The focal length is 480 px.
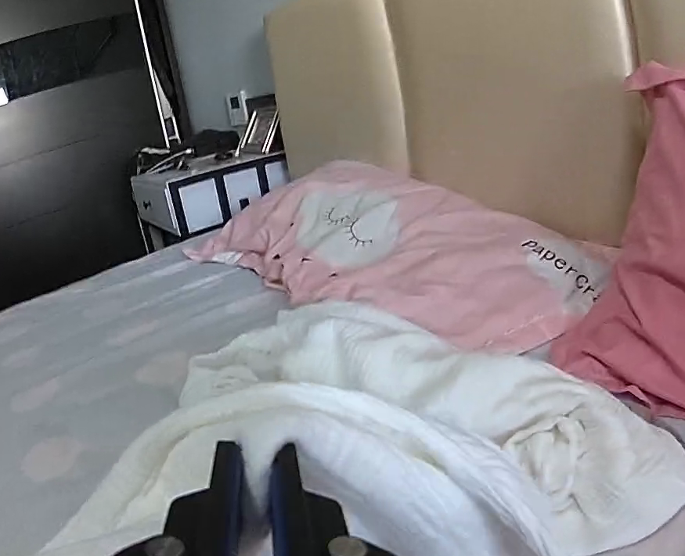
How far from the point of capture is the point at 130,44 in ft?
5.449

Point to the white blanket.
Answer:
[388, 465]

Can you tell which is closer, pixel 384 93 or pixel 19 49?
pixel 384 93

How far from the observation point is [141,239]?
184.2 cm

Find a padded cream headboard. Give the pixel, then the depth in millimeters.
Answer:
(498, 59), 690 millimeters

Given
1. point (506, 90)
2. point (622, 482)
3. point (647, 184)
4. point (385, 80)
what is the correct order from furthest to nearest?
point (385, 80)
point (506, 90)
point (647, 184)
point (622, 482)

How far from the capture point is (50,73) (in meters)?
1.491

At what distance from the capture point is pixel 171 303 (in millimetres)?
748

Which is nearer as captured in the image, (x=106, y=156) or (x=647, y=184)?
(x=647, y=184)

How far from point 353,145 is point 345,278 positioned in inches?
20.03

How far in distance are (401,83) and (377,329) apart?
63.9 cm

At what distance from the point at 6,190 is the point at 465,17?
5.463 feet

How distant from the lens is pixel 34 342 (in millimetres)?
675

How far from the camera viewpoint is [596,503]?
10.92 inches

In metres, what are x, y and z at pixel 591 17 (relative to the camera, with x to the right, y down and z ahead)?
(0.366, -0.368, 0.539)

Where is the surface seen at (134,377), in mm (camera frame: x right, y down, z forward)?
(-255, 122, 544)

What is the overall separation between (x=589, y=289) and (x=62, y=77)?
186.1cm

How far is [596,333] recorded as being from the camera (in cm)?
47.7

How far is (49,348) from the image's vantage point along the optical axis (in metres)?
0.646
